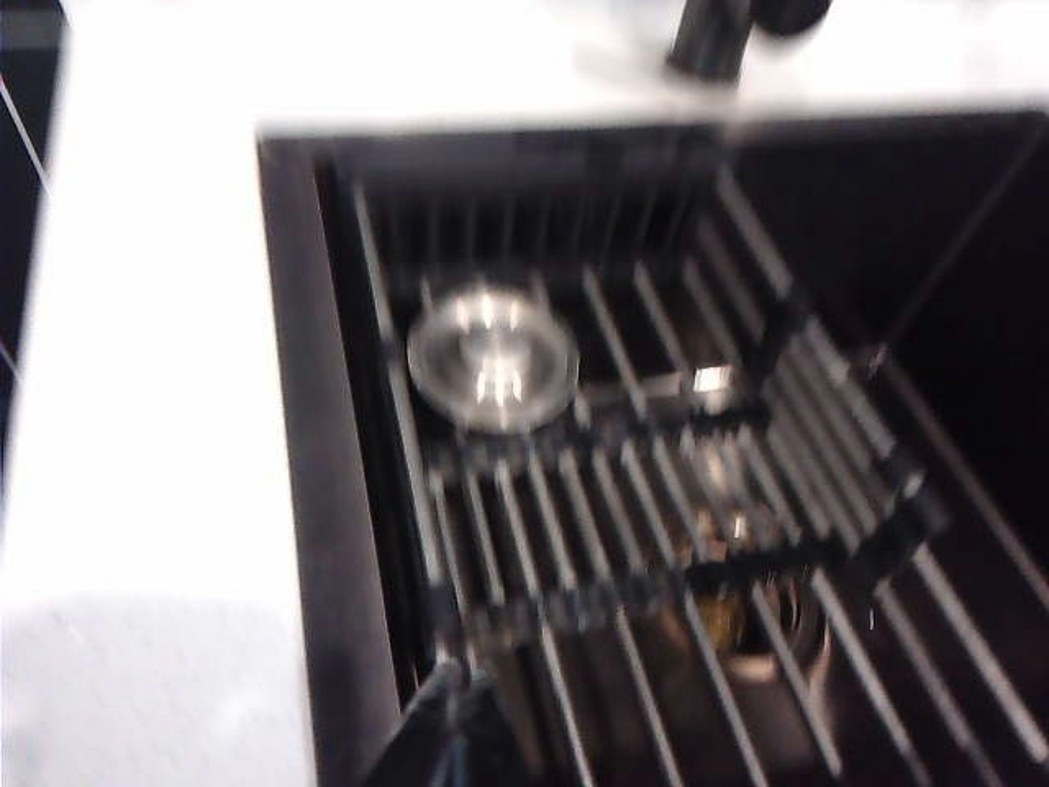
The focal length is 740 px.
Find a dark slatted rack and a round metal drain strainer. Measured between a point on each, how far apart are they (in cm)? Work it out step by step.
Dark slatted rack: pixel (658, 492), depth ≈ 35.9 cm
Round metal drain strainer: pixel (494, 356), depth ≈ 36.6 cm
Gap across the image ≈ 10.4 cm
Depth gap = 36.6 − 35.9 = 0.7 cm
Distance = √(gap across the image² + depth gap²) = √(10.4² + 0.7²) = 10.4 cm
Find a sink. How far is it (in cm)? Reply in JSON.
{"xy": [967, 245], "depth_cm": 53.0}
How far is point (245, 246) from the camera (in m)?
0.32
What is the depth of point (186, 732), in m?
0.20
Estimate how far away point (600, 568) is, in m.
0.32
